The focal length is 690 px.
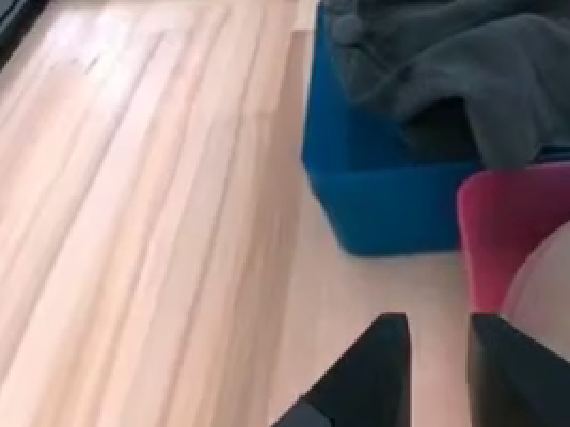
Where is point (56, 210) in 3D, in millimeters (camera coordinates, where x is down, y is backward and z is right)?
(-2, -462, -143)

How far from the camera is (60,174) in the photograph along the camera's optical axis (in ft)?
1.609

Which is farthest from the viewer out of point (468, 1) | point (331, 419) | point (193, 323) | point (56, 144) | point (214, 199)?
point (56, 144)

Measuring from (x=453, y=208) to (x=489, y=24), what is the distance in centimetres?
8.9

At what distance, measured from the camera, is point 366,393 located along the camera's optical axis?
76 millimetres

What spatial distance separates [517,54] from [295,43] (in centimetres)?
27.5

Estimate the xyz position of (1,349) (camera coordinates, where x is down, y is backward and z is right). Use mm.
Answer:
(72, -387, -149)

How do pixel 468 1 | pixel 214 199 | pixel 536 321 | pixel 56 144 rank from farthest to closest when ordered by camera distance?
pixel 56 144 → pixel 214 199 → pixel 468 1 → pixel 536 321

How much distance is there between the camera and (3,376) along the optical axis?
373mm

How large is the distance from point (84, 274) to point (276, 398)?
0.149 metres

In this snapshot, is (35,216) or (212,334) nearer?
(212,334)

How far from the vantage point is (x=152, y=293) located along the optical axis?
0.393m

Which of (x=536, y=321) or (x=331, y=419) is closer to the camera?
(x=331, y=419)

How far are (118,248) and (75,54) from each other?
25.0 centimetres

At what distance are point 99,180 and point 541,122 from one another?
0.294 m

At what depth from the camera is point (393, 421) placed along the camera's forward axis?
0.071 metres

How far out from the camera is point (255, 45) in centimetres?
56.3

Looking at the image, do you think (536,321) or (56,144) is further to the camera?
(56,144)

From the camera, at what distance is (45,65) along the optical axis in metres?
0.605

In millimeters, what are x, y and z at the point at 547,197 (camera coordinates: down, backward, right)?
(-7, -307, 122)

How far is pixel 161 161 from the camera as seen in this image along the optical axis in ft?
1.567

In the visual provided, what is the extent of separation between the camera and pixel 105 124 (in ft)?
1.716

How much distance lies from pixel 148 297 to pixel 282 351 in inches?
3.48
